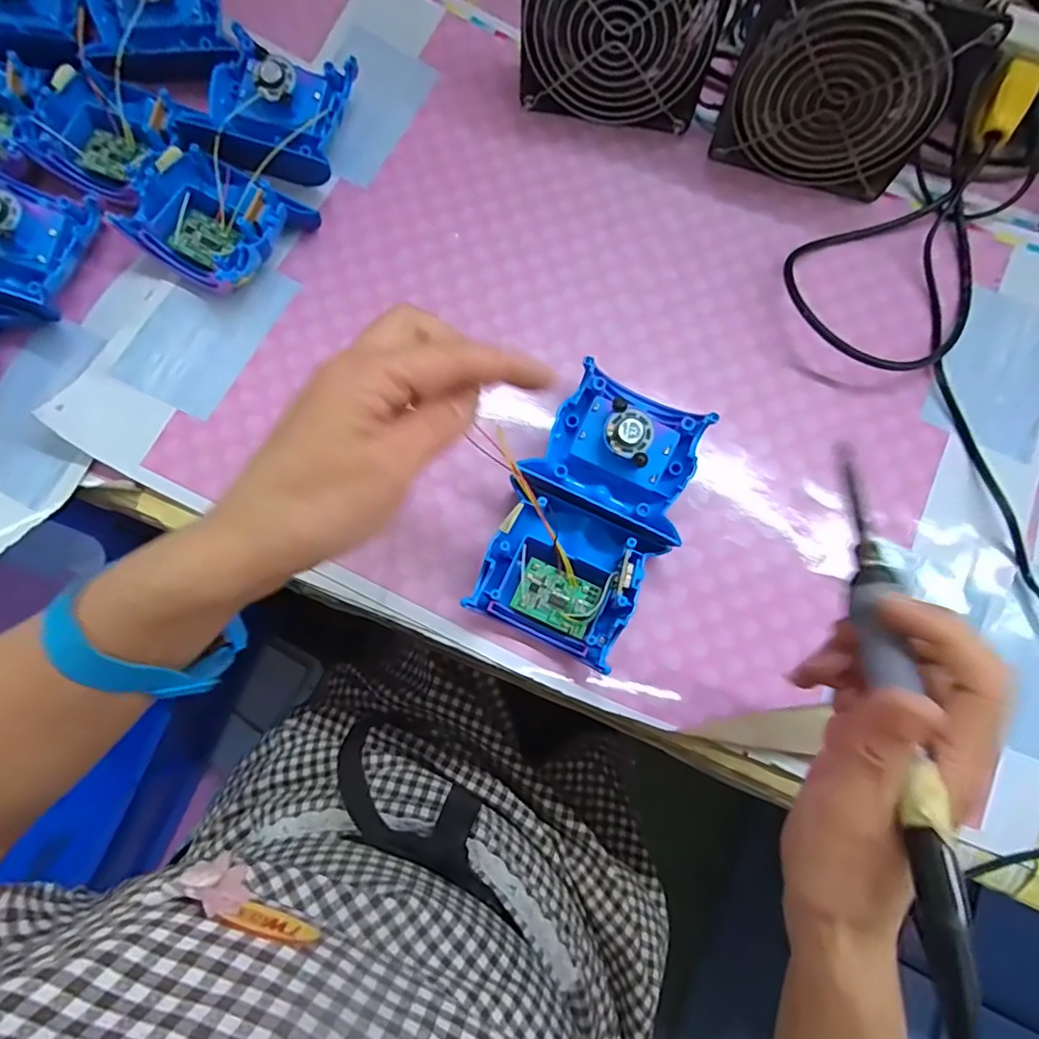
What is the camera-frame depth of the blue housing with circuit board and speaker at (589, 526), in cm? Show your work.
Edges: (648, 398), (532, 635)
Actual size across the line of sight ~ 14.9 cm
Size in pixels = sqrt((648 - 532)**2 + (635 - 398)**2) = 264 px
Focal length ~ 590 px
Depth = focal length * actual size / size in pixels = 590 * 14.9 / 264 = 33.3 cm
